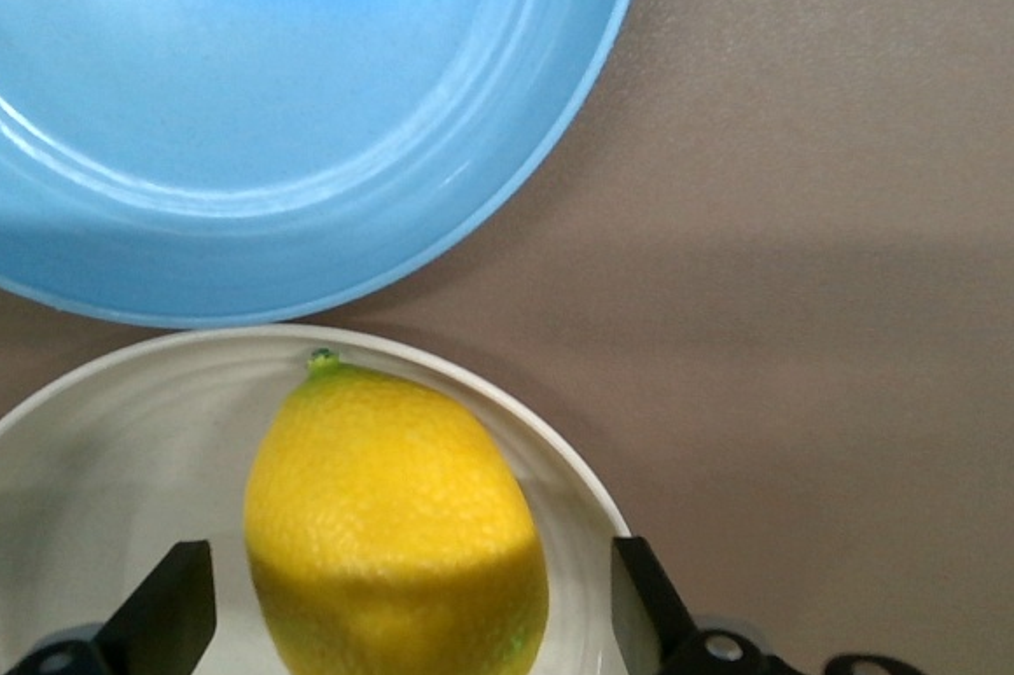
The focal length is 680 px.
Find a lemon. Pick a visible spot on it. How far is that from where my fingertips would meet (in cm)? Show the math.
Where the fingertips would meet: at (414, 548), depth ≈ 16.4 cm
Lemon: at (392, 537), depth ≈ 13.5 cm
Forward = object depth − fingertip depth = 13.5 − 16.4 = -2.9 cm
Right of the fingertips ≈ -0.2 cm
Down from the fingertips ≈ -1.3 cm
Distance = √(forward² + right² + down²) = √((-2.9)² + (-0.2)² + (-1.3)²) = 3.2 cm
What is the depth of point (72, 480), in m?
0.183
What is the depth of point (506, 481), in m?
0.152
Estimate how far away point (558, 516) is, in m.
0.182
